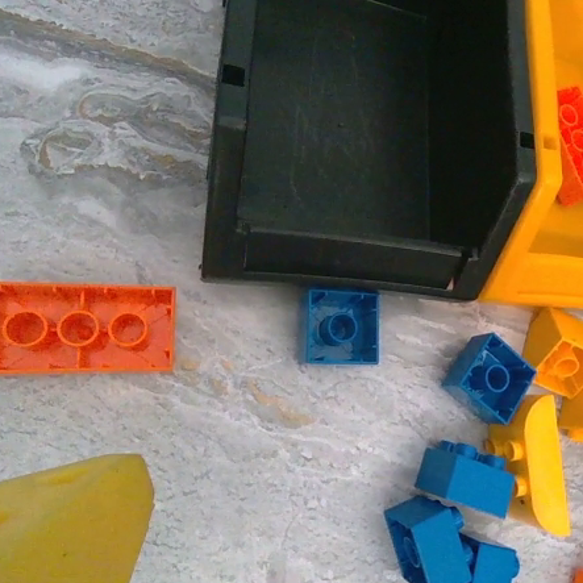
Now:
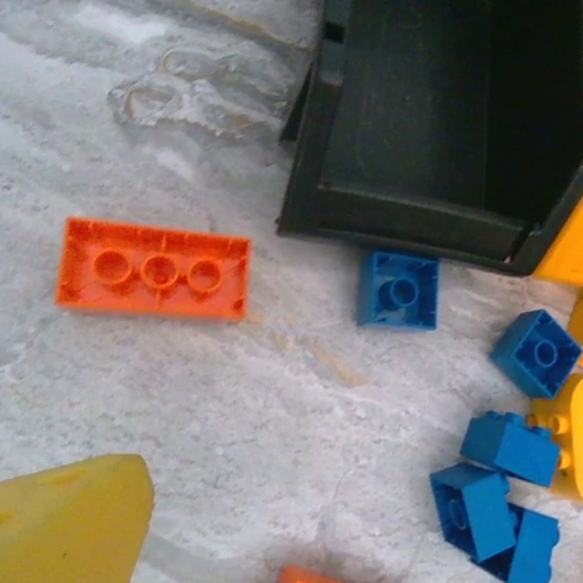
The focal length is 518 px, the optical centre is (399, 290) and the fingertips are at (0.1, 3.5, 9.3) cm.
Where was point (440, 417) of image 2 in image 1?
[392, 451]
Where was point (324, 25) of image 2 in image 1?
[222, 69]
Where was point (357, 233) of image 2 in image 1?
[285, 273]
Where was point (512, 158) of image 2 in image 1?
[452, 179]
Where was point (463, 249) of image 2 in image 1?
[401, 280]
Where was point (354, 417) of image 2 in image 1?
[301, 458]
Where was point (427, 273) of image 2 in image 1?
[367, 305]
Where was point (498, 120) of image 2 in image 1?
[438, 139]
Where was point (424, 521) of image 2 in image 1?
[381, 559]
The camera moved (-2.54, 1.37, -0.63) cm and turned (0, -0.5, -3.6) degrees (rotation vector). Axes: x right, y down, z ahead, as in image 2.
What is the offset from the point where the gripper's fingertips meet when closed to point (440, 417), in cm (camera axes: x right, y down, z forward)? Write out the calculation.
In image 1: (392, 451)
Lens distortion: small
Corrected for the turn = (392, 451) rotated by (0, 0.5, 3.6) degrees = (386, 450)
Parallax in x = 386 − 440 = -54 px
Pixels from centre = 386 − 399 = -13 px
Depth = (focal length × move right − pixels from centre × move ahead) / parallax = (518 × (-2.54) − (-13) × (-0.63)) / (-54) = (-1315.72 − 8.19) / (-54) = -1323.91 / (-54) = 24.5 cm
Right of the camera = (x − centre x) × depth / focal length = (440 − 399) × 24.5 / 518 = 1.9 cm
Down from the camera = (y − centre y) × depth / focal length = (417 − 290) × 24.5 / 518 = 6.0 cm
From the fingertips = (right, down, depth) − fingertips = (1.9, 6.0, 24.5) − (0.1, 3.5, 9.3) = (1.8, 2.5, 15.2) cm
Between the fingers? no
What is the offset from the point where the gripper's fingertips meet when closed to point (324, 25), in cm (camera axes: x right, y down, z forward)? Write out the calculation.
In image 1: (222, 69)
Lens distortion: small
Corrected for the turn = (222, 69) rotated by (0, 0.5, 3.6) degrees = (241, 59)
Parallax in x = 241 − 324 = -83 px
Pixels from centre = 241 − 399 = -158 px
Depth = (focal length × move right − pixels from centre × move ahead) / parallax = (518 × (-2.54) − (-158) × (-0.63)) / (-83) = (-1315.72 − 99.54) / (-83) = -1415.26 / (-83) = 17.1 cm
Right of the camera = (x − centre x) × depth / focal length = (324 − 399) × 17.1 / 518 = -2.5 cm
Down from the camera = (y − centre y) × depth / focal length = (25 − 290) × 17.1 / 518 = -8.7 cm
From the fingertips = (right, down, depth) − fingertips = (-2.5, -8.7, 17.1) − (0.1, 3.5, 9.3) = (-2.6, -12.2, 7.8) cm
Between the fingers? no
